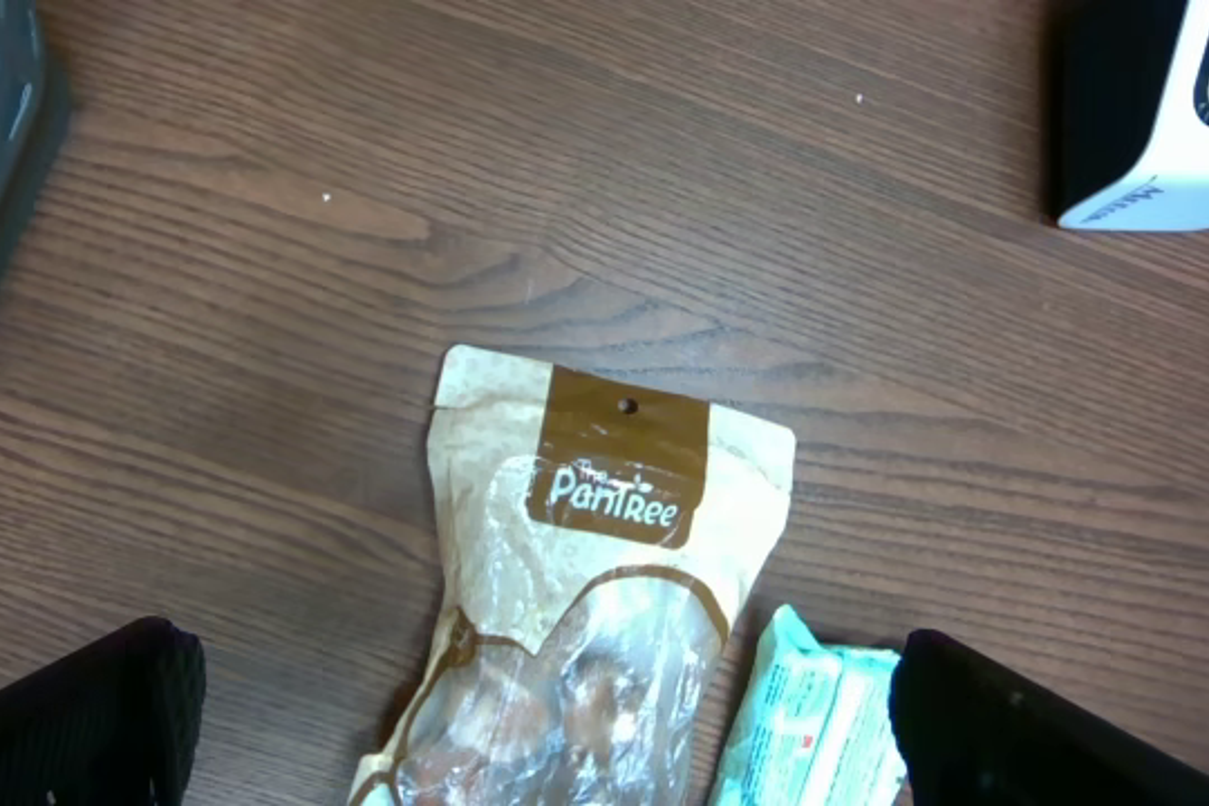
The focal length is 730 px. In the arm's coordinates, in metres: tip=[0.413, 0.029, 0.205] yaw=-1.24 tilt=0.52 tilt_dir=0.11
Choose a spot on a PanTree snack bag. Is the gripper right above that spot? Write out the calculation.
PanTree snack bag: at (614, 482)
Spot straight below the gripper: (478, 517)
Offset right in the image ≈ 0.052 m
Offset up in the image ≈ 0.013 m
Image right, in the arm's axes = (cos(yaw), sin(yaw)) = (cos(-1.24), sin(-1.24)) = (0.325, -0.946)
Image up, in the arm's axes = (-sin(yaw), cos(yaw)) = (0.946, 0.325)
Move = offset right · image right + offset up · image up = 0.052 · (0.325, -0.946) + 0.013 · (0.946, 0.325) = (0.029, -0.045) m
New position = tip + move = (0.413, 0.029) + (0.029, -0.045) = (0.442, -0.016) m
Length of the move = √(0.029² + (-0.045)²) = 0.054 m
Lined up (within 0.02 m)? 0.054 ≥ 0.02, so no
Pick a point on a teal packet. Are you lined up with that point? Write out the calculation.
Teal packet: at (813, 757)
Spot straight below the gripper: (478, 517)
Offset right in the image ≈ 0.134 m
Offset up in the image ≈ -0.097 m
Image right, in the arm's axes = (cos(yaw), sin(yaw)) = (cos(-1.24), sin(-1.24)) = (0.325, -0.946)
Image up, in the arm's axes = (-sin(yaw), cos(yaw)) = (0.946, 0.325)
Move = offset right · image right + offset up · image up = 0.134 · (0.325, -0.946) + (-0.097) · (0.946, 0.325) = (-0.048, -0.158) m
New position = tip + move = (0.413, 0.029) + (-0.048, -0.158) = (0.365, -0.129) m
Length of the move = √((-0.048)² + (-0.158)²) = 0.165 m
Lined up (within 0.02 m)? 0.165 ≥ 0.02, so no
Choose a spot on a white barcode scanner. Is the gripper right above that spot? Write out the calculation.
White barcode scanner: at (1156, 54)
Spot straight below the gripper: (478, 517)
Offset right in the image ≈ 0.255 m
Offset up in the image ≈ 0.178 m
Image right, in the arm's axes = (cos(yaw), sin(yaw)) = (cos(-1.24), sin(-1.24)) = (0.325, -0.946)
Image up, in the arm's axes = (-sin(yaw), cos(yaw)) = (0.946, 0.325)
Move = offset right · image right + offset up · image up = 0.255 · (0.325, -0.946) + 0.178 · (0.946, 0.325) = (0.251, -0.183) m
New position = tip + move = (0.413, 0.029) + (0.251, -0.183) = (0.664, -0.154) m
Length of the move = √(0.251² + (-0.183)²) = 0.311 m
Lined up (within 0.02 m)? 0.311 ≥ 0.02, so no
